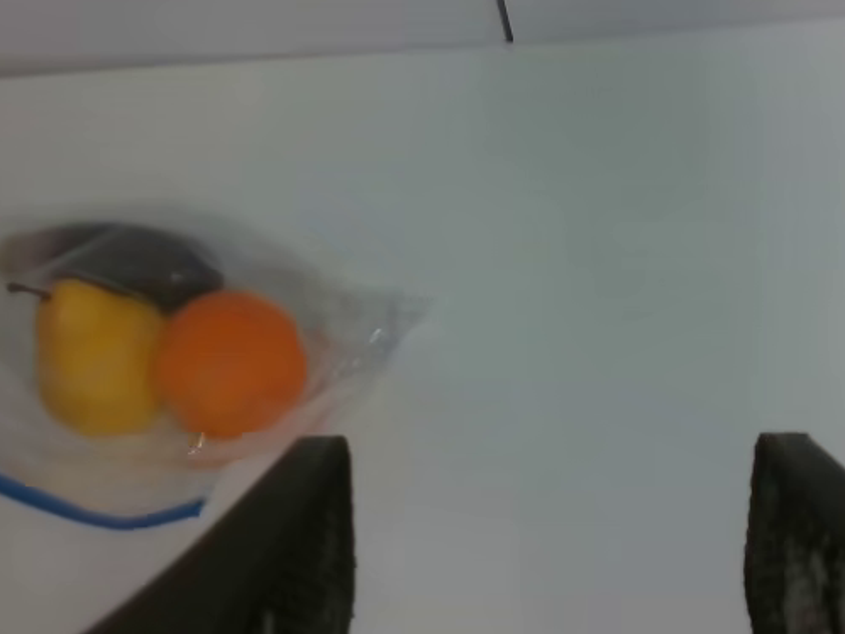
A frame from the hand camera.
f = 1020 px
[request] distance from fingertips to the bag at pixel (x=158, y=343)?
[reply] approximately 44 centimetres
